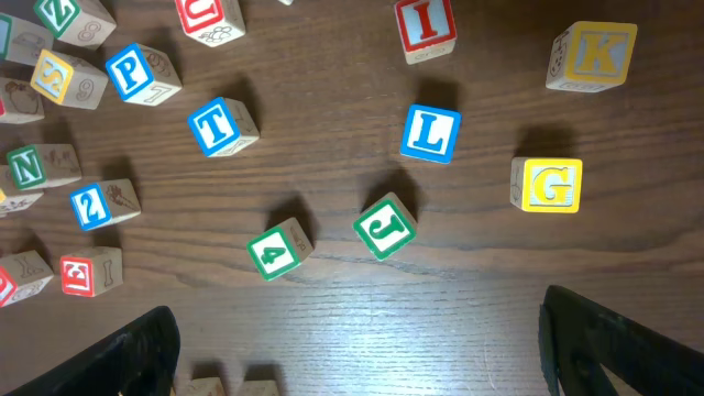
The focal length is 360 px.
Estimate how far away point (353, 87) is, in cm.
24.3
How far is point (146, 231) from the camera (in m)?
0.29
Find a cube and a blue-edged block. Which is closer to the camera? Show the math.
Cube: pixel (592, 48), depth ≈ 18.5 cm
Blue-edged block: pixel (433, 122), depth ≈ 20.7 cm
Compare the depths: 18.5 < 20.7
Answer: cube
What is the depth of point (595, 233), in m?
0.23
